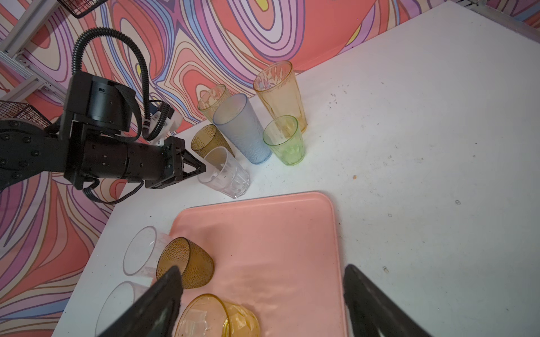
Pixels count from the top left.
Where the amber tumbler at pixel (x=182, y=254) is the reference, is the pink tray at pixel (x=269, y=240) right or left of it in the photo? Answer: Right.
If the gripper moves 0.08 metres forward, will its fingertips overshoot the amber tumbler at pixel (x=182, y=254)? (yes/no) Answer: No.
